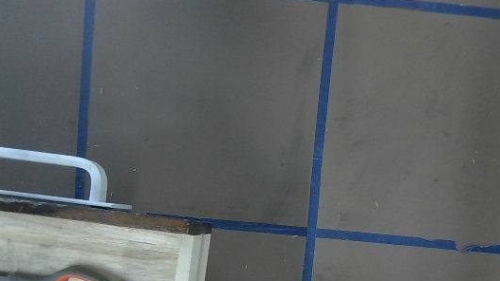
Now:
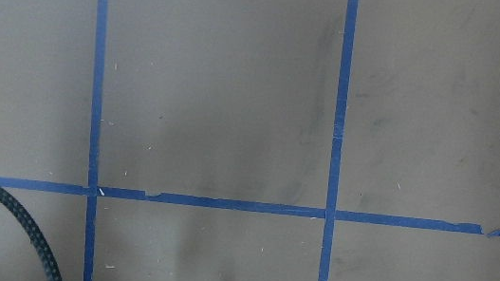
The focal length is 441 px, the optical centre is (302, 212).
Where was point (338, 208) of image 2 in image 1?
[319, 226]
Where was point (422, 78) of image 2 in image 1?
[397, 102]
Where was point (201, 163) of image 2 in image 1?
[186, 184]
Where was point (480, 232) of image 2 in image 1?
[454, 247]
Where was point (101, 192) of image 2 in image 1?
hidden
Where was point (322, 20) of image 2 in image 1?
[301, 47]
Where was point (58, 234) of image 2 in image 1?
hidden
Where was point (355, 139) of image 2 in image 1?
[334, 160]
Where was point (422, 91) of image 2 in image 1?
[398, 114]
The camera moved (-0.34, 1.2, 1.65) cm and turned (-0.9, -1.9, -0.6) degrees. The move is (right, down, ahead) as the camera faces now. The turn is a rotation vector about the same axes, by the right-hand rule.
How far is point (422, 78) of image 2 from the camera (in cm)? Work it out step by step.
Match in image 1: (397, 102)
Lens distortion: small
With the camera's turn undone = (397, 102) rotated by (0.9, 1.9, 0.6) degrees = (414, 95)
Disparity in y = 95 - 78 = 17 px
Pixels from centre = 95 - 212 = -117 px
Depth = (focal length · move down - pixels from centre · move ahead) / disparity = (441 · 1.2 - (-117) · 1.65) / 17 = (529.2 - (-193.05)) / 17 = 722.25 / 17 = 42.5 cm
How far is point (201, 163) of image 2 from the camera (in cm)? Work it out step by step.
Match in image 1: (186, 184)
Lens distortion: small
With the camera's turn undone = (186, 184) rotated by (0.9, 1.9, 0.6) degrees = (202, 176)
Disparity in y = 176 - 163 = 13 px
Pixels from centre = 176 - 212 = -36 px
Depth = (focal length · move down - pixels from centre · move ahead) / disparity = (441 · 1.2 - (-36) · 1.65) / 13 = (529.2 - (-59.4)) / 13 = 588.6 / 13 = 45.3 cm
